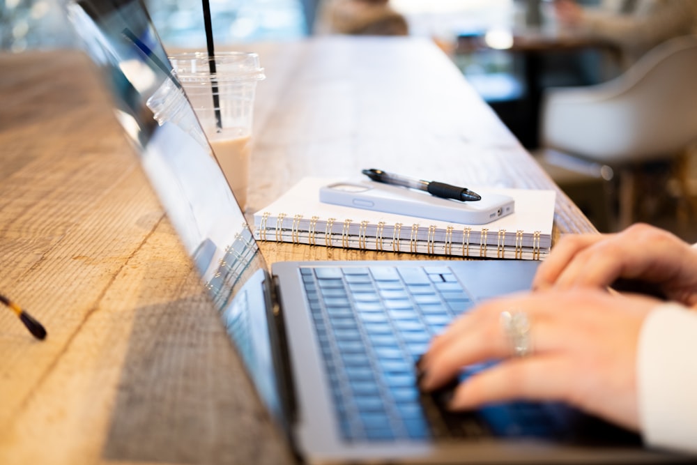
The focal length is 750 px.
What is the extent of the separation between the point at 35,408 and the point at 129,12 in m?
0.39

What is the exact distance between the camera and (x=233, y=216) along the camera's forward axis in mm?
684

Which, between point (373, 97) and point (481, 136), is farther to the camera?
point (373, 97)

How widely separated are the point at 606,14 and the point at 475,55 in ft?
2.40

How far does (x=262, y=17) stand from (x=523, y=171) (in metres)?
4.77

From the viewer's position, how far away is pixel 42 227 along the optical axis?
0.83 meters

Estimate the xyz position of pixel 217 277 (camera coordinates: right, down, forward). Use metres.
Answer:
(-0.11, 0.04, 0.61)

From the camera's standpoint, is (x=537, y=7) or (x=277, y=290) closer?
(x=277, y=290)

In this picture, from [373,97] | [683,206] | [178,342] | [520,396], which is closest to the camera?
[520,396]

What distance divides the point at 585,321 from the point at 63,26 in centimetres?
449

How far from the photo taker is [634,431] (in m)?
0.41

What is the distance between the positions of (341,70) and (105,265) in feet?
4.46

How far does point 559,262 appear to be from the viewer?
0.59m

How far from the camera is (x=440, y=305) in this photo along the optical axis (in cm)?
58

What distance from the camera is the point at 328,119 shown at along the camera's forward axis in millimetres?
1388

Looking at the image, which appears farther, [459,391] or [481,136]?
[481,136]

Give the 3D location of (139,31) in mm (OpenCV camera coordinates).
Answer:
(-196, -189, 708)

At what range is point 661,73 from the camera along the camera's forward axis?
2.62 metres

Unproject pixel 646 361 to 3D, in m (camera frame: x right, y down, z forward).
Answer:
(0.16, 0.07, 0.42)

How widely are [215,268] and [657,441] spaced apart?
13.9 inches

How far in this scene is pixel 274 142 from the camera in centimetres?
123

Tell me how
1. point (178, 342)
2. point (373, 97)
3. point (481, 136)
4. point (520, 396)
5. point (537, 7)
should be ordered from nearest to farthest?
point (520, 396)
point (178, 342)
point (481, 136)
point (373, 97)
point (537, 7)

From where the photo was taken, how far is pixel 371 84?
175cm
